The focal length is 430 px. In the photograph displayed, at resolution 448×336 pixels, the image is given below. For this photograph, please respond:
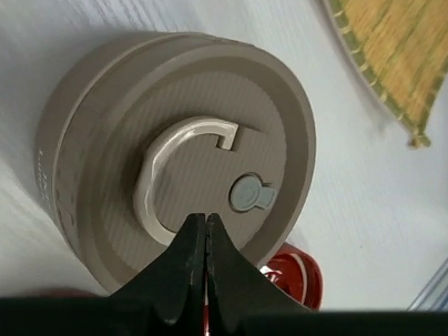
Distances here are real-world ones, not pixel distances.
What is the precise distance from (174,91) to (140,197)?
0.040m

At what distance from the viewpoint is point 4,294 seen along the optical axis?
0.201 metres

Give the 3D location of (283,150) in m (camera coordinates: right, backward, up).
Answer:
(0.026, -0.195, 0.008)

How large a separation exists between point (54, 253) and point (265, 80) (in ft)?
0.431

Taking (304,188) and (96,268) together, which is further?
(304,188)

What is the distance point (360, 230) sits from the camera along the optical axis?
0.378 meters

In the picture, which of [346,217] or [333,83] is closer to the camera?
[333,83]

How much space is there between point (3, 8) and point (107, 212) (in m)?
0.091

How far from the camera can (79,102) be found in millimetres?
152

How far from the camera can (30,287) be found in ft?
0.681

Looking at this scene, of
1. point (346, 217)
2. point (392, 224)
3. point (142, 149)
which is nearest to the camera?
point (142, 149)

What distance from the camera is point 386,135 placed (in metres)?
0.357

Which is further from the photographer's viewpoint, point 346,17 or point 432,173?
point 432,173

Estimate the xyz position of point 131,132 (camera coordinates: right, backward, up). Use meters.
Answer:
(-0.032, -0.149, 0.012)

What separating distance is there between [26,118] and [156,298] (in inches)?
5.31

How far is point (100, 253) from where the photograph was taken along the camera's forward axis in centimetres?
15.6

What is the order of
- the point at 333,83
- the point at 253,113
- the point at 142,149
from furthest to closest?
the point at 333,83, the point at 253,113, the point at 142,149

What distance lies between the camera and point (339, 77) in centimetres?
29.8

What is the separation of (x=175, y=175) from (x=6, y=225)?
0.088 m

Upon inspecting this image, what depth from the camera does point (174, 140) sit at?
15.7 centimetres

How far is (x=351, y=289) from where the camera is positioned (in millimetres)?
400

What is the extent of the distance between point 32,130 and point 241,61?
0.315ft

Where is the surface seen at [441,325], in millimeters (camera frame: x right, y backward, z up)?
(16, -33, -12)
